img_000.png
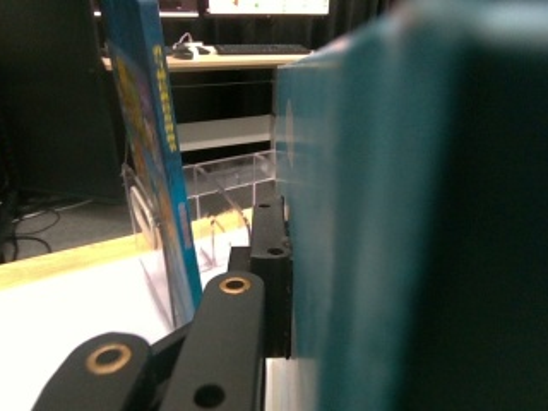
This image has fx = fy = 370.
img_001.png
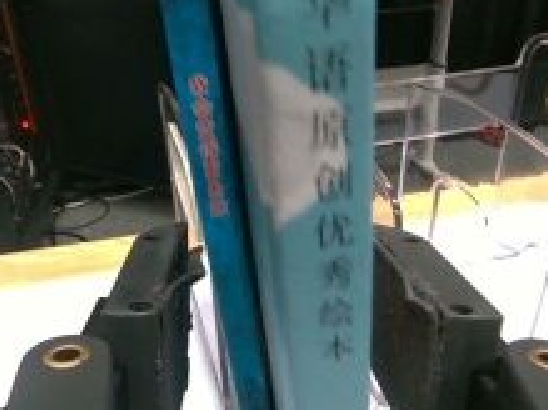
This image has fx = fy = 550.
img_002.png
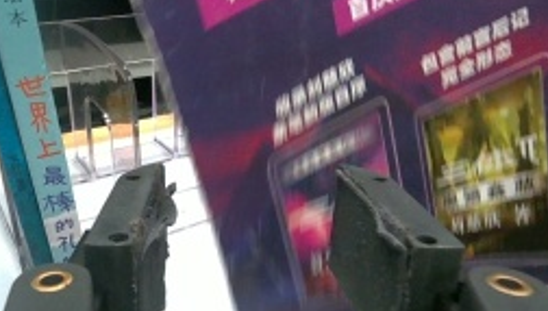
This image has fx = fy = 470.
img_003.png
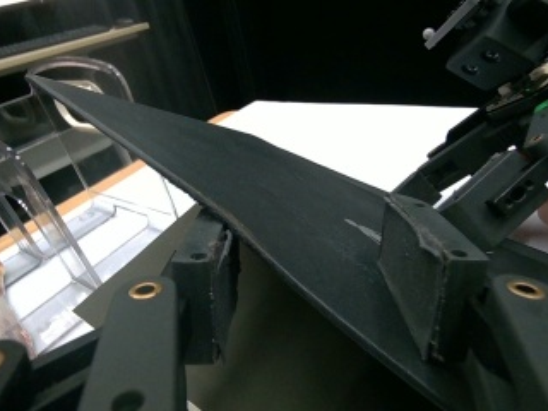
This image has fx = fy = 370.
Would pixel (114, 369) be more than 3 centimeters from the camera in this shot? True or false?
True
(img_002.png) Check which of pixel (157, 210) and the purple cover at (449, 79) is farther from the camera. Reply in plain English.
The purple cover at (449, 79) sits farther back.
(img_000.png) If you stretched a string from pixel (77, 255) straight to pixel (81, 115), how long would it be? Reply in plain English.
It's about 127.8 centimeters.
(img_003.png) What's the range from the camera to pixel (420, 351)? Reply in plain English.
It's about 7.8 centimeters away.
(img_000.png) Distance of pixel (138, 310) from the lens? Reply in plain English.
Its depth is about 43.7 centimeters.
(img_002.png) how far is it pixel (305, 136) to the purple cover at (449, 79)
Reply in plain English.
Roughly 5.3 centimeters in a straight line.
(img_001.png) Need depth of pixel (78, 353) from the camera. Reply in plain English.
Estimated at 6.8 centimeters.
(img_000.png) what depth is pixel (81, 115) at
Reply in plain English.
The depth is 155.4 centimeters.
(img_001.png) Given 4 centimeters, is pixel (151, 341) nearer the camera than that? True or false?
False
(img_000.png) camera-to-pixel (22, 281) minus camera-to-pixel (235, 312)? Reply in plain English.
Pixel (22, 281) is 34.4 centimeters farther back.
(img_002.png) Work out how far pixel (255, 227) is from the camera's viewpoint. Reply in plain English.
Close to 19.1 centimeters.
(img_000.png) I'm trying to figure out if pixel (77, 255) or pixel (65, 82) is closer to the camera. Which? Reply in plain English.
Closer: pixel (77, 255)
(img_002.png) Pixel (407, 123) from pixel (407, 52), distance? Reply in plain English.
Just about 2.5 centimeters.
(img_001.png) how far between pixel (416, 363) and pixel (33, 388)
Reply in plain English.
Around 5.5 centimeters, point to point.
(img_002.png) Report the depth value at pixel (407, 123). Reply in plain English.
18.0 centimeters or so.
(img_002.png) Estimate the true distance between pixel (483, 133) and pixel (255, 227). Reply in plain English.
8.9 centimeters
